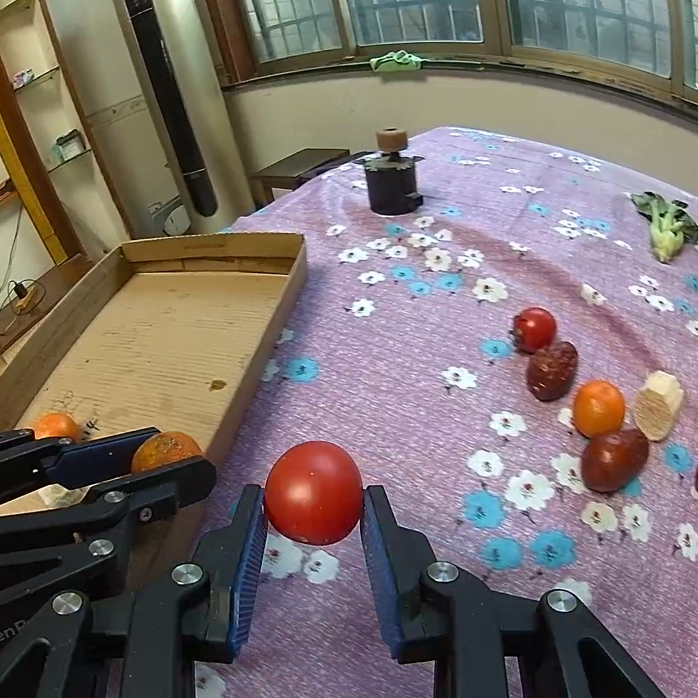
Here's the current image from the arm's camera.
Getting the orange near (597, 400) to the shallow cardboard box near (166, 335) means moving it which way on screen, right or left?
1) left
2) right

1

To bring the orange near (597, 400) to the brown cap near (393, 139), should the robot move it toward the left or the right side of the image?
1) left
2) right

1

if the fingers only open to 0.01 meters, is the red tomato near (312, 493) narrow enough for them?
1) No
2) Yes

1

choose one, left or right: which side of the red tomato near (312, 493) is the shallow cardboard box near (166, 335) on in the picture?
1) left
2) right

1

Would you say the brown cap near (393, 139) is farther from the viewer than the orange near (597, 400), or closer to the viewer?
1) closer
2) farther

2

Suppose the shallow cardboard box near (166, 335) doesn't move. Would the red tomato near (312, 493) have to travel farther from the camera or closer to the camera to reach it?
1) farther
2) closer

1

